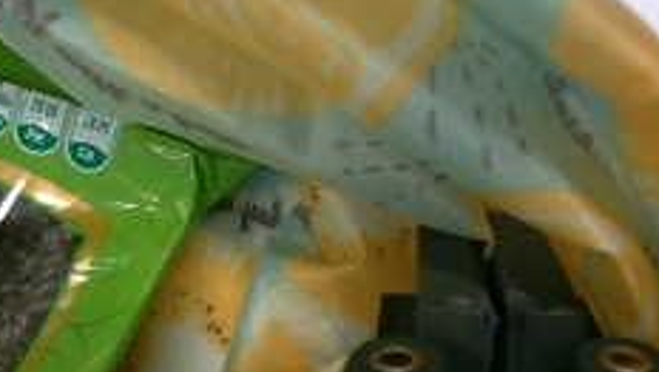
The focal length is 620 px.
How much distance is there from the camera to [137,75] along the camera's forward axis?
0.240 ft

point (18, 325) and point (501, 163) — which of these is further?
point (18, 325)

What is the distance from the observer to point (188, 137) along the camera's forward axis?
0.346 ft

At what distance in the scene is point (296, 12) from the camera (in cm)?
6.7

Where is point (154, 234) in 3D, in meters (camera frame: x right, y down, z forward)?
(-0.028, 0.008, 0.107)

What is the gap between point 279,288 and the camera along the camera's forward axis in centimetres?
8.9

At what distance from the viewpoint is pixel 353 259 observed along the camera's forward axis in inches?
3.50

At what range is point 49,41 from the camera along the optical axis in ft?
0.235

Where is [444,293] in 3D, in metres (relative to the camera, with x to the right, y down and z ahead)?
(0.014, 0.013, 0.072)

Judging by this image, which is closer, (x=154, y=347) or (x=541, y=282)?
(x=541, y=282)

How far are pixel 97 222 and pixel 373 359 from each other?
0.199 ft

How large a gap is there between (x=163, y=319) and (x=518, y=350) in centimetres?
6.4

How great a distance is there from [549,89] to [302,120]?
0.030 metres

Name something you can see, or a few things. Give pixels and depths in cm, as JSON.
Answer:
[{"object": "bag", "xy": [390, 41], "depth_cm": 6.7}]

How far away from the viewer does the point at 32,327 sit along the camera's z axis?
0.105 m

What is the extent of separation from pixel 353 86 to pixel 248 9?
1.3cm

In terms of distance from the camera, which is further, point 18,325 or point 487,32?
point 18,325

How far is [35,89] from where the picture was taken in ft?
0.376
